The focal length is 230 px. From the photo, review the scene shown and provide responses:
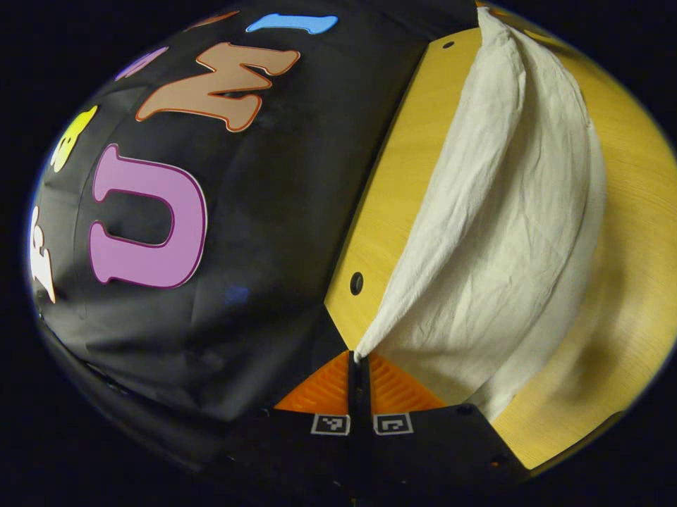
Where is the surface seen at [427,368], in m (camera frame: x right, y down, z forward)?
(0.065, 0.099, 0.140)

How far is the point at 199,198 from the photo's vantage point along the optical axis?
0.39 m

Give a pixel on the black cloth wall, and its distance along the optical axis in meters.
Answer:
[262, 233], 0.494 meters

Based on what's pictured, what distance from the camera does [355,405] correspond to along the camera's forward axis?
75 millimetres

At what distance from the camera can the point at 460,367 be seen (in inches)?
5.42

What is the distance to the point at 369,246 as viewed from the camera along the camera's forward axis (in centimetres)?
46.6

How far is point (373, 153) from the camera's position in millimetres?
564

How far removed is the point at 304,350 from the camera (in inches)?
24.36

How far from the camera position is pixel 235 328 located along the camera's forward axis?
50.7 cm

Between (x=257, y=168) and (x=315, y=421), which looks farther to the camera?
(x=257, y=168)

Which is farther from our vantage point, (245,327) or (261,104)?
(245,327)

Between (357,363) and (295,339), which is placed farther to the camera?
(295,339)

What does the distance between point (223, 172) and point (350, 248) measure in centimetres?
35.9

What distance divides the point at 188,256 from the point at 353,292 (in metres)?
0.38

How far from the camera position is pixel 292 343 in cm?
59.9

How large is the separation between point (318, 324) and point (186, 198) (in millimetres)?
517

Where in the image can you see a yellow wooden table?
(642, 233)

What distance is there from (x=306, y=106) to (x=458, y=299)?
1.817 feet

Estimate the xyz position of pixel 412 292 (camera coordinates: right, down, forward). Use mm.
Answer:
(39, 24, 113)
